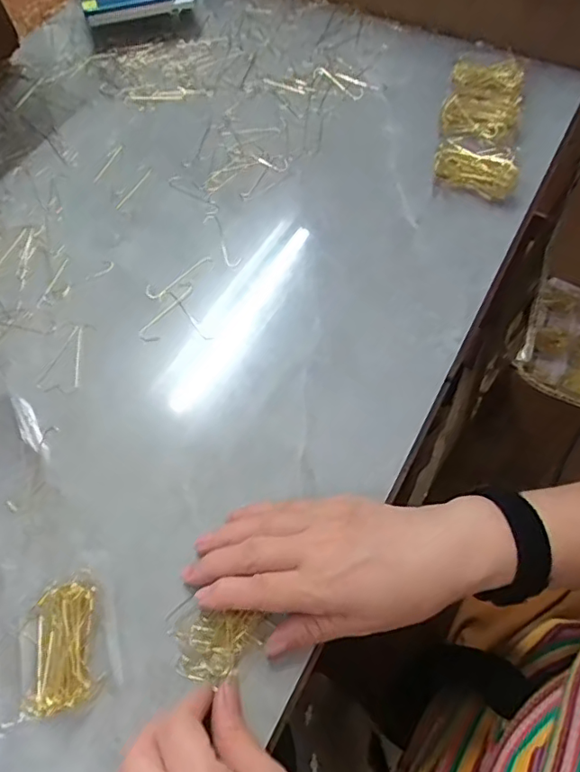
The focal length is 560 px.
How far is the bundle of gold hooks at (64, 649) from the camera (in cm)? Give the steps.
Edge pixels: (72, 581), (57, 714)
Real size ≈ 7.9 cm
Apparent size = √((72 - 57)² + (714 - 581)²) = 134 px
Depth = focal length × real size / apparent size = 560 × 7.9 / 134 = 33.0 cm
